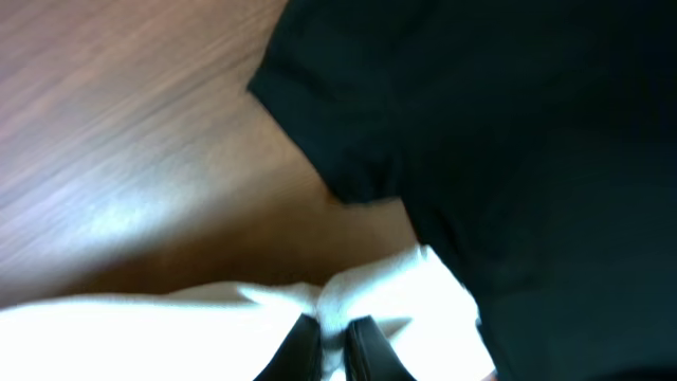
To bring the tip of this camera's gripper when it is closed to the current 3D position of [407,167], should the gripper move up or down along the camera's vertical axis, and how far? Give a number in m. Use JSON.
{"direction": "up", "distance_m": 0.054}

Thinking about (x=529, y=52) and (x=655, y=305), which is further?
(x=655, y=305)

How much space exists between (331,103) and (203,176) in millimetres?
136

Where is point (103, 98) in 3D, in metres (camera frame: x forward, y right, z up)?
(0.311, -0.212, 0.083)

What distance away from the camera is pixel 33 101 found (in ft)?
1.030

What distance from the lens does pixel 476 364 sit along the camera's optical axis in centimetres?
32.9

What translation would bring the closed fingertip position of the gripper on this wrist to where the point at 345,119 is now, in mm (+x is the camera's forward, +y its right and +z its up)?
(207, 9, 96)

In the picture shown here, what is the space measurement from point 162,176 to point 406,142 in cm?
22.7

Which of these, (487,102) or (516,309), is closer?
(487,102)

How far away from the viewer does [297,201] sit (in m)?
0.318

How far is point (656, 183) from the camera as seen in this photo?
0.299 meters

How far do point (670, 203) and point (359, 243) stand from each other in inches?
10.93

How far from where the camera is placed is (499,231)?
0.314 metres

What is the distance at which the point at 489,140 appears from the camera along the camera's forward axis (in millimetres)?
300

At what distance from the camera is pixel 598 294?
1.046 feet

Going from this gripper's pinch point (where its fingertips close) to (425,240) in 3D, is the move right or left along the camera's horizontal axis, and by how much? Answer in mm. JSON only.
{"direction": "right", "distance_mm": 84}

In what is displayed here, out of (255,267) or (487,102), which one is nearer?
(487,102)

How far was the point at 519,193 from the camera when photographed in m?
0.307

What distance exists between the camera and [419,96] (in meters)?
0.296

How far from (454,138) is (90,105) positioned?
331 mm

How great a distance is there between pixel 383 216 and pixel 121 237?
0.254 m

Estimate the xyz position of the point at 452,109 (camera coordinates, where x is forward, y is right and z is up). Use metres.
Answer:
(0.297, 0.101, 0.069)

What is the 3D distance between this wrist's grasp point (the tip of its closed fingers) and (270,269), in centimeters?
24.7

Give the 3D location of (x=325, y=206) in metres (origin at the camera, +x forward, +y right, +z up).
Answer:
(0.318, -0.009, -0.016)

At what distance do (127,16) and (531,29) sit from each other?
1.138 ft
